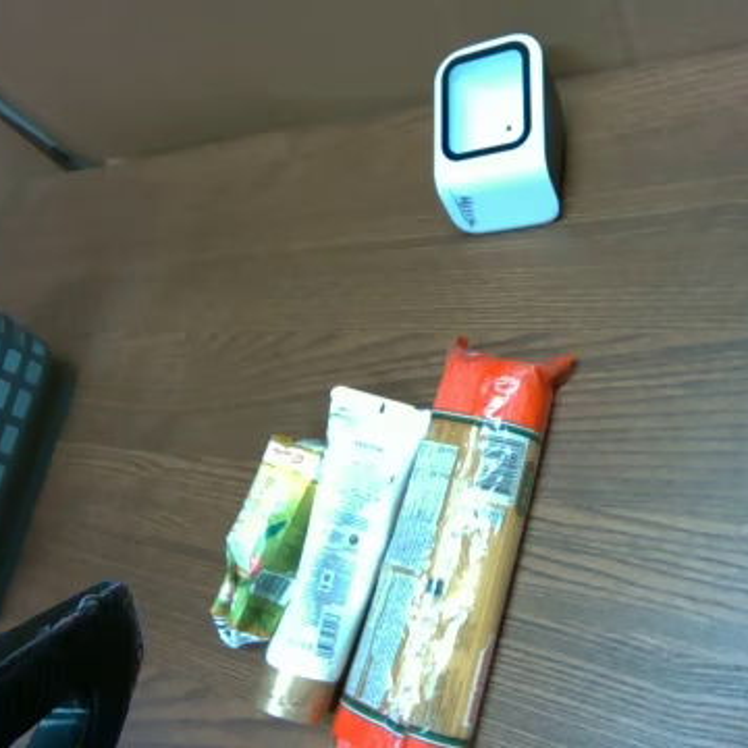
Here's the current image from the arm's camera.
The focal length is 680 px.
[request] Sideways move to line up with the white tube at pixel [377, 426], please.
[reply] The arm's lateral step to align the jaws with the white tube at pixel [377, 426] is 61 millimeters to the left.
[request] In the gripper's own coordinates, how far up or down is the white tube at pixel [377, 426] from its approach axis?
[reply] In the tool frame, the vertical correction needed to align with the white tube at pixel [377, 426] is 158 millimeters down.
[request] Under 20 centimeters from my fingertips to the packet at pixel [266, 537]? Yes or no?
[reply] No
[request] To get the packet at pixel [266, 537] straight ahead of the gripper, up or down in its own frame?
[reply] For pointing at the packet at pixel [266, 537], the required vertical shift in gripper coordinates is down.
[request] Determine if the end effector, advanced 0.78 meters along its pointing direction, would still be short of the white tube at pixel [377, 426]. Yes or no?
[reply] No
